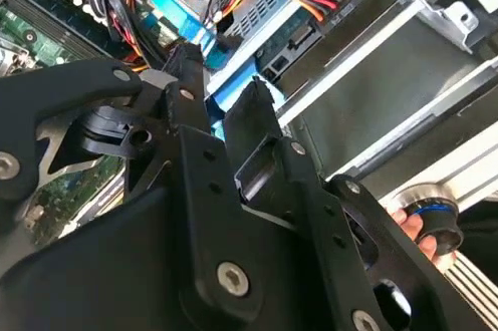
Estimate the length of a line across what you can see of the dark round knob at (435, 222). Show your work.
Actual size ≈ 5.9 cm
Edge pixels: (427, 198), (447, 253)
Size in the image = √((447 − 427)² + (253 − 198)²) = 59 px
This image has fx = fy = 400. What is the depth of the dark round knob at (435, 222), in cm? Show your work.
Distance from the camera = focal length × actual size ÷ size in the image = 400 × 5.9 ÷ 59 = 40.0 cm
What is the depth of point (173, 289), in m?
0.064
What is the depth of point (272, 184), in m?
0.109
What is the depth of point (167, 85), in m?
0.119
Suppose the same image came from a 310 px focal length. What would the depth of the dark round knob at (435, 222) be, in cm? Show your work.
Distance from the camera = focal length × actual size ÷ size in the image = 310 × 5.9 ÷ 59 = 31.0 cm
